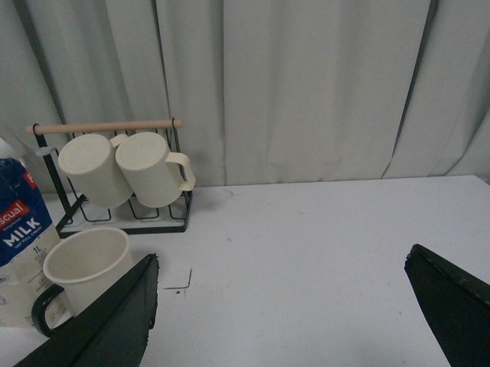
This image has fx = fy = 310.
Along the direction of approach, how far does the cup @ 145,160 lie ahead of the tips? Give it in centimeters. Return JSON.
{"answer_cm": 31.0}

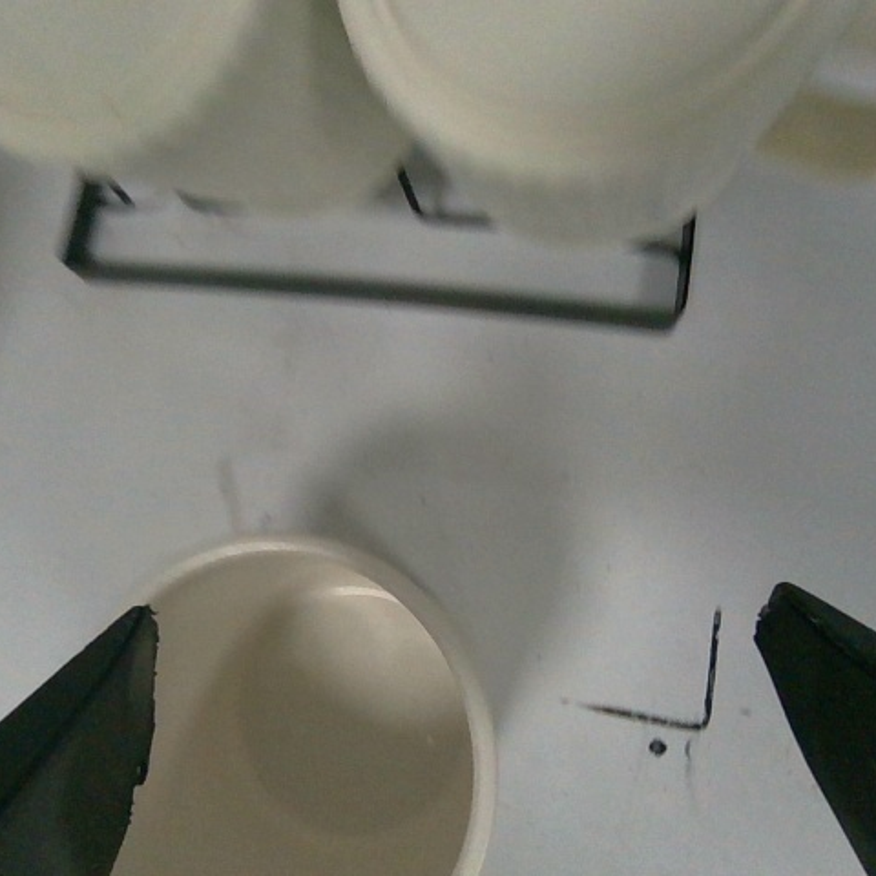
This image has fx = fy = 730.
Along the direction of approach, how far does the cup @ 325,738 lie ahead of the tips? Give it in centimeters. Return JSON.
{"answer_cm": 7.6}

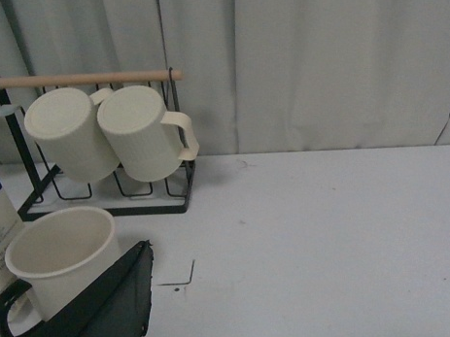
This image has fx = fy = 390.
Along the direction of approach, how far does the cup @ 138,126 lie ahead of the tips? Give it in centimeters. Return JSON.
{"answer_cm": 30.4}

